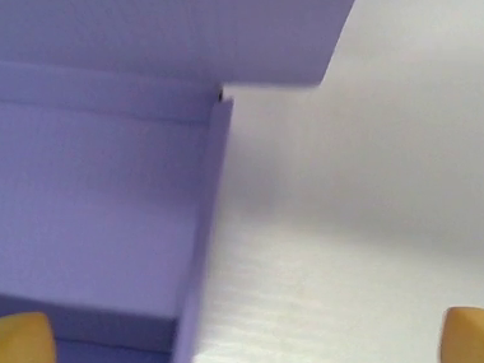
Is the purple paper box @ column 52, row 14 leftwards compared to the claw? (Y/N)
Y.
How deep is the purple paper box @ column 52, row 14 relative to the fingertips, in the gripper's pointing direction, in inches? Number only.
2.8
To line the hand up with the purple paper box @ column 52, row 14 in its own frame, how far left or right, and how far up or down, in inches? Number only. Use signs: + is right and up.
-2.1, 1.8
